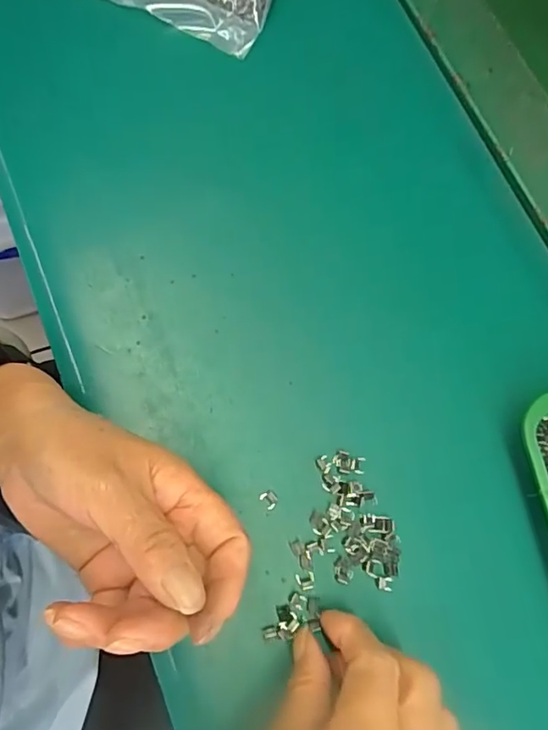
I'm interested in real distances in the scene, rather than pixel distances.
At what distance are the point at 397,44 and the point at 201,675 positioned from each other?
1.311ft

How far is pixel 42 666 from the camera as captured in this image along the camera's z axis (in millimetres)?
362

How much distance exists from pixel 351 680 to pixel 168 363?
17.1cm

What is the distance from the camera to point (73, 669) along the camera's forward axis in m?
0.384

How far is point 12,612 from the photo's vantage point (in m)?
0.325

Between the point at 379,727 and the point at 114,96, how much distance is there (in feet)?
1.584

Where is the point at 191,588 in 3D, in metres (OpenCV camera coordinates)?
(-0.034, 0.087, 0.199)

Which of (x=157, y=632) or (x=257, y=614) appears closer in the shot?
(x=157, y=632)

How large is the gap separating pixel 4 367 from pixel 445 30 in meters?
0.360

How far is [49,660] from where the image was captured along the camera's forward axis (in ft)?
1.205

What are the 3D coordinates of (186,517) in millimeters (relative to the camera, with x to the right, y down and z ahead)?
(-40, 67, 223)

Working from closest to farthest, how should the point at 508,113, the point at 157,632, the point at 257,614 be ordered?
the point at 157,632 → the point at 257,614 → the point at 508,113

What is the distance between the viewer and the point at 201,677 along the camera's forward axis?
24.9 centimetres

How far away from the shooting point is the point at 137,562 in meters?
0.197

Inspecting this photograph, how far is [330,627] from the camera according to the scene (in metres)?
0.240

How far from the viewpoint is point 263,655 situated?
0.254 m

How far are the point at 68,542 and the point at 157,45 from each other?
1.122ft

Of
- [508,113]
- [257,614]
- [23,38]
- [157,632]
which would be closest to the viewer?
[157,632]

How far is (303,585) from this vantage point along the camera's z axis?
0.858ft

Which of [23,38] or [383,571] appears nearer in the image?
[383,571]

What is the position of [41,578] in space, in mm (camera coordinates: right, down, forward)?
(-179, 161, 373)

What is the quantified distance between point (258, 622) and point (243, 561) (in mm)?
61
